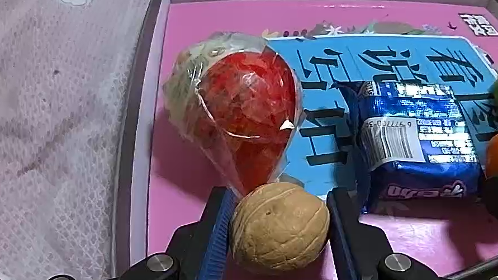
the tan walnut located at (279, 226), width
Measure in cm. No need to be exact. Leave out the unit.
3

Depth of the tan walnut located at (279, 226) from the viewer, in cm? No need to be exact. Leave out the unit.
10

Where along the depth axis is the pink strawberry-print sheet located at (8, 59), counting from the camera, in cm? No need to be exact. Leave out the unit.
17

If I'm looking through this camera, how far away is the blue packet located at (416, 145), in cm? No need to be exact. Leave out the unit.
14

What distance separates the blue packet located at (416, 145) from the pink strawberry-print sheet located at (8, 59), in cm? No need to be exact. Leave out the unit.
25

